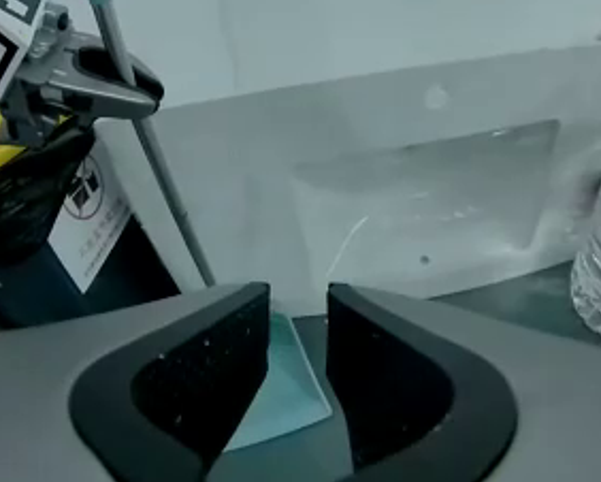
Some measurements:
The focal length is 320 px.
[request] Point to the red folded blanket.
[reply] Red folded blanket not visible
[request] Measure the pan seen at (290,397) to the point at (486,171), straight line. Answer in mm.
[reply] 526 millimeters
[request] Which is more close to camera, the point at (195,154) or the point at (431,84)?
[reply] The point at (431,84)
